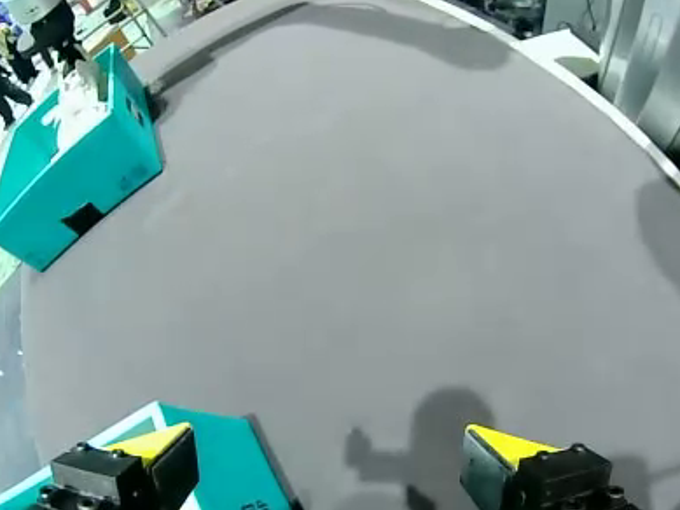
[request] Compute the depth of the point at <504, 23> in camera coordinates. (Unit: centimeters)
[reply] 184.8
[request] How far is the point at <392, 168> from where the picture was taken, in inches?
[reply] 16.9
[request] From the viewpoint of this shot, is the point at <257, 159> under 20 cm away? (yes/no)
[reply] no
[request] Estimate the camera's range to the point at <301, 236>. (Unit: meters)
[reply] 0.408
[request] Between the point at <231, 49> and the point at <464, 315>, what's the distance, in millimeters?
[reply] 696
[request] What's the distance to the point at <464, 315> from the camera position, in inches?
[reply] 13.0
